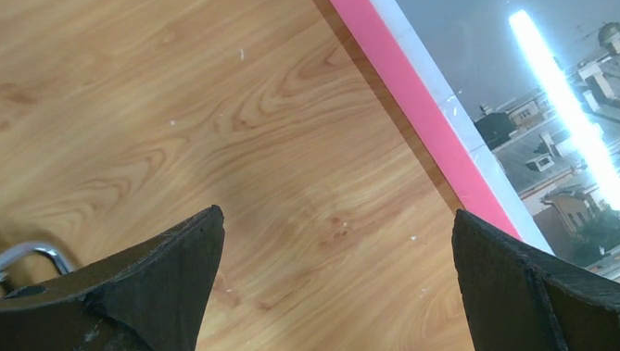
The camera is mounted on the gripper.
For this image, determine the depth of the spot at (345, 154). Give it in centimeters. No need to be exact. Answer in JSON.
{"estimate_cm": 28}
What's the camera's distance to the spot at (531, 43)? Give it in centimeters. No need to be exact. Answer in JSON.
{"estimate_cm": 28}
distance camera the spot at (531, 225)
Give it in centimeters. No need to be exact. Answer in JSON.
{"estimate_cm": 29}
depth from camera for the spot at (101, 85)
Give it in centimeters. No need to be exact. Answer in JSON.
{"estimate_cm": 27}
